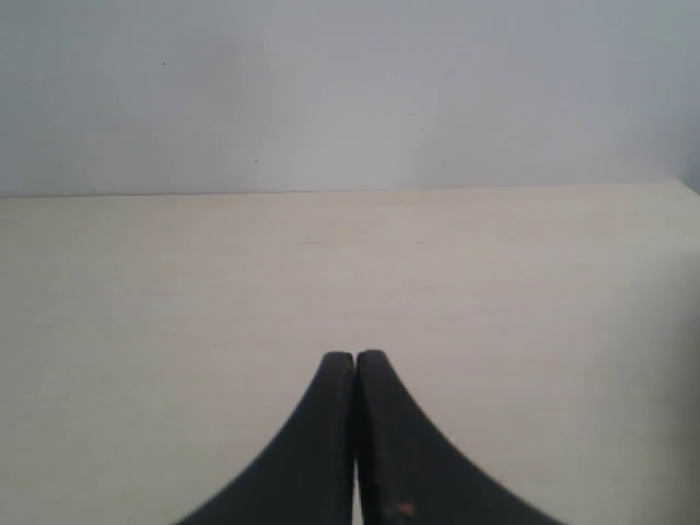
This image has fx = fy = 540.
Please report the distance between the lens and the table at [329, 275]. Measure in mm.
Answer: approximately 523 millimetres
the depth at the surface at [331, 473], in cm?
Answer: approximately 7.2 centimetres
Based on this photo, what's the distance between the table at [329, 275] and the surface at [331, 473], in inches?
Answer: approximately 17.8 inches
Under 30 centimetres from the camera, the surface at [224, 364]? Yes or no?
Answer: no
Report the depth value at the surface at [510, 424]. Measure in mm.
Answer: approximately 361 millimetres
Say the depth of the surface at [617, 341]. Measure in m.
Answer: approximately 0.430 metres
